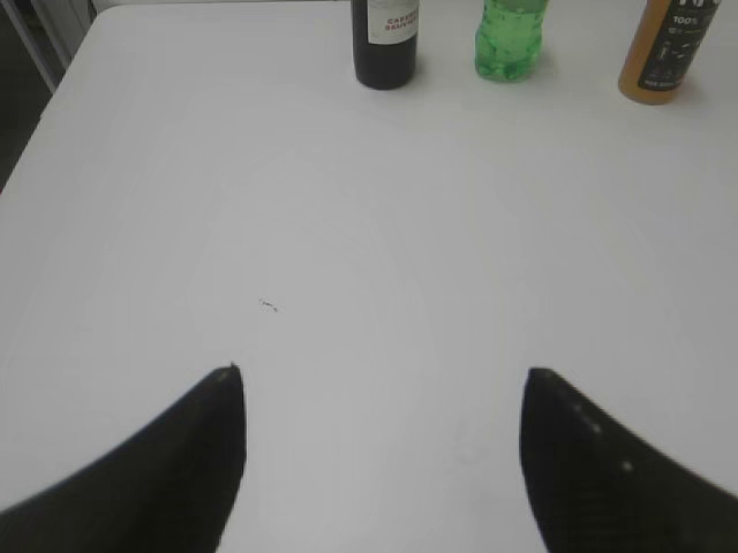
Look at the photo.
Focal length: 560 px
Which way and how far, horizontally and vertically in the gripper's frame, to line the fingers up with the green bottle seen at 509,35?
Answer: Right 11.3 cm, up 8.3 cm.
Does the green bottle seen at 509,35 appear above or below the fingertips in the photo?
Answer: Above.
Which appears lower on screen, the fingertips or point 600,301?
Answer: The fingertips.
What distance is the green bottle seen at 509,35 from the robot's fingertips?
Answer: Roughly 44.9 cm.
